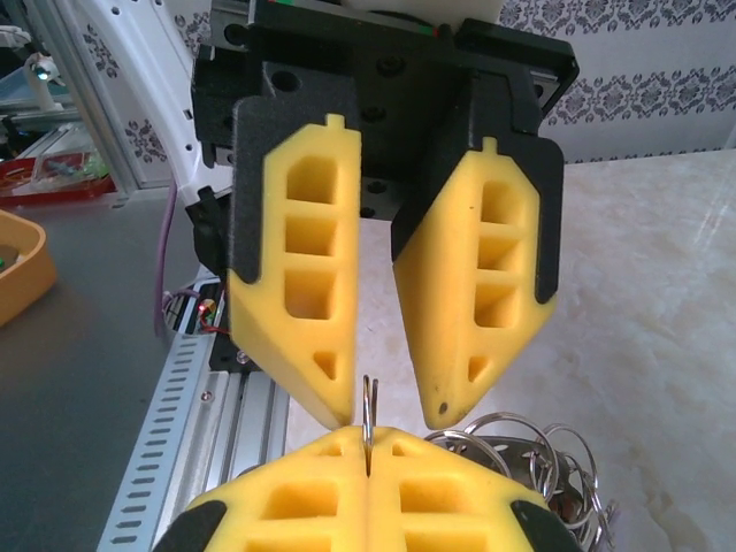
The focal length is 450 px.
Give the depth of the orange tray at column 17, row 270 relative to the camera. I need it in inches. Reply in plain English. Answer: The orange tray at column 17, row 270 appears at a camera distance of 19.1 in.
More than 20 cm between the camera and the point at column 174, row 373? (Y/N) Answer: Y.
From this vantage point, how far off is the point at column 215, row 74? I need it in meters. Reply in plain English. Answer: The distance from the camera to the point at column 215, row 74 is 0.120 m.
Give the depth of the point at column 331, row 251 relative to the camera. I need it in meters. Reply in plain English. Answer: The estimated depth of the point at column 331, row 251 from the camera is 0.098 m.
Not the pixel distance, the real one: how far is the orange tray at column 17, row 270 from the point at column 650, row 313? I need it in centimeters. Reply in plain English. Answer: The distance separating the orange tray at column 17, row 270 and the point at column 650, row 313 is roughly 66.6 cm.
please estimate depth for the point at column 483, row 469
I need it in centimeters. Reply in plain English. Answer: The estimated depth of the point at column 483, row 469 from the camera is 7.3 cm.
